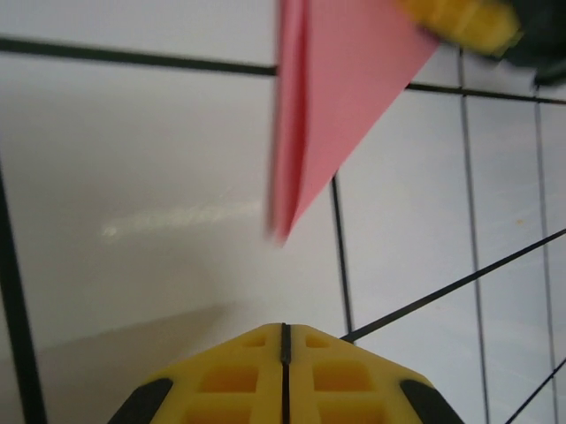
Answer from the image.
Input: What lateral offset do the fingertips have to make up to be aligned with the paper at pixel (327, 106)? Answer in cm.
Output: Right 1.5 cm.
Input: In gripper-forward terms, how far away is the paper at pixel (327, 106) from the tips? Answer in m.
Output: About 0.066 m.
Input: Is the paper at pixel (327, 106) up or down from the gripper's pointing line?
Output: Up.
